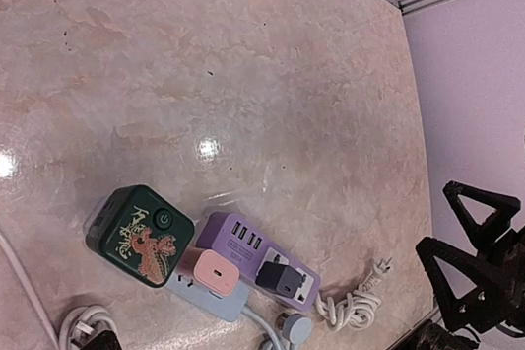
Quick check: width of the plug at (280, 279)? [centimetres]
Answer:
2.9 centimetres
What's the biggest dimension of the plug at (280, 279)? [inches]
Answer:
1.7 inches
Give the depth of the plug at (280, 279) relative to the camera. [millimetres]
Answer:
328 millimetres
